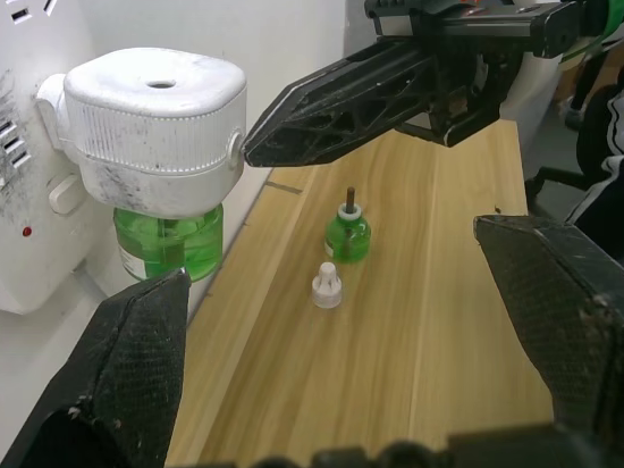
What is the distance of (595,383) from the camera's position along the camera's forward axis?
66 millimetres

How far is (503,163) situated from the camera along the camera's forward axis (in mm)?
584

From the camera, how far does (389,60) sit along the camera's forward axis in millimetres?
157

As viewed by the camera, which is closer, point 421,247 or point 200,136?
point 200,136

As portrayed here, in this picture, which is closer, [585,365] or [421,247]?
[585,365]

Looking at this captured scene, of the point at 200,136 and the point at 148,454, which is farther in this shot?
the point at 200,136

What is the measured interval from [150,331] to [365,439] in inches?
10.65

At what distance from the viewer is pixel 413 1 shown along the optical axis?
5.91 inches

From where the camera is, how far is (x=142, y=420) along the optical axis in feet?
0.23

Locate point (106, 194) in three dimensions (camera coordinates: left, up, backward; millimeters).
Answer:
(72, 14, -154)

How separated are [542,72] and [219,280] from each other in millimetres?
311

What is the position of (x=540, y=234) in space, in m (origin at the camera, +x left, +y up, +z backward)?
(-0.041, 0.000, -0.082)

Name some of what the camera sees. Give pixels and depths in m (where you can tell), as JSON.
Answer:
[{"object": "green liquid bottle", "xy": [168, 241]}, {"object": "small white cap", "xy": [327, 286], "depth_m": 0.388}]

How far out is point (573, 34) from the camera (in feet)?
0.44

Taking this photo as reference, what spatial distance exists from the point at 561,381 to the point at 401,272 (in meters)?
0.35

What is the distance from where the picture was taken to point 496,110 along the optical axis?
0.569ft

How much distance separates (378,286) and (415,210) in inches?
4.73

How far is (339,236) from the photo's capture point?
420mm
